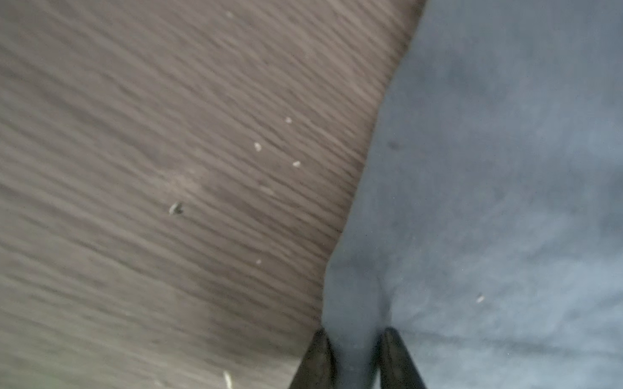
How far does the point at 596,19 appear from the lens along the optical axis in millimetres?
59

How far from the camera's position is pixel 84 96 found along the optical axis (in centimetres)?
7.5

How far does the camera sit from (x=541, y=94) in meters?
0.07

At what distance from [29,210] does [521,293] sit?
14.2 centimetres

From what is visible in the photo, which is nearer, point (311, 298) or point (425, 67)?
point (425, 67)

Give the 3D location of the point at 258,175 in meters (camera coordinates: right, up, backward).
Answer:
(-0.014, 0.005, -0.080)

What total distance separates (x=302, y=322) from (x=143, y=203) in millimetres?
56

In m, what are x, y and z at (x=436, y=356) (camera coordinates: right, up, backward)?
(0.046, -0.055, -0.099)

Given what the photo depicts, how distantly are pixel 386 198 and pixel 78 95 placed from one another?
80mm

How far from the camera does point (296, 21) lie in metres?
0.07

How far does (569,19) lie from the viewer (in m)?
0.06

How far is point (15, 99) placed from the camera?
0.07 meters

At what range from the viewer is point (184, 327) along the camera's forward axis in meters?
0.09

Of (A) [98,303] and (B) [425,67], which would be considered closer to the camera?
(B) [425,67]

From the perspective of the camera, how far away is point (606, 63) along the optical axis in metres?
0.06

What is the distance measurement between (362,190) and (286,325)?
4.8 centimetres

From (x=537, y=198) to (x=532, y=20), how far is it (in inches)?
1.73

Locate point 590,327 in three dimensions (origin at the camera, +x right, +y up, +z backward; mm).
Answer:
(101, -45, -90)

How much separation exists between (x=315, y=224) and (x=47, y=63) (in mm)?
72

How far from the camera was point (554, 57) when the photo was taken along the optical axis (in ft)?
0.20
